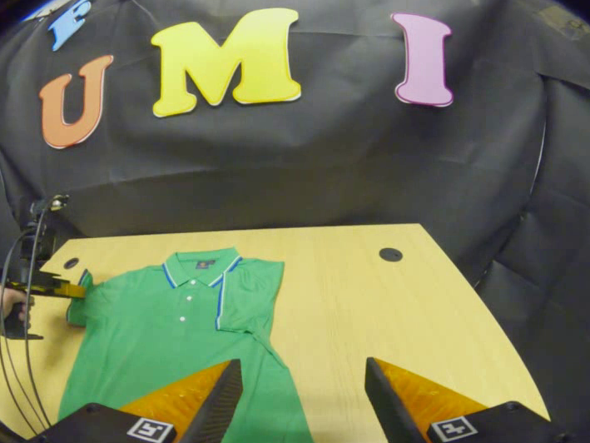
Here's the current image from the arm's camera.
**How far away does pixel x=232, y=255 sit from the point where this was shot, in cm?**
58.0 cm.

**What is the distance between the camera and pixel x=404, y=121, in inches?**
21.8 in.

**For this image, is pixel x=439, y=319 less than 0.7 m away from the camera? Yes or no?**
Yes.

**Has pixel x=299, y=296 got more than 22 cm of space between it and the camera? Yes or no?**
Yes.

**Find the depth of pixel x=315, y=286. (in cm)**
48.7 cm.

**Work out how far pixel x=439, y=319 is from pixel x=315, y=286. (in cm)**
24.1 cm.

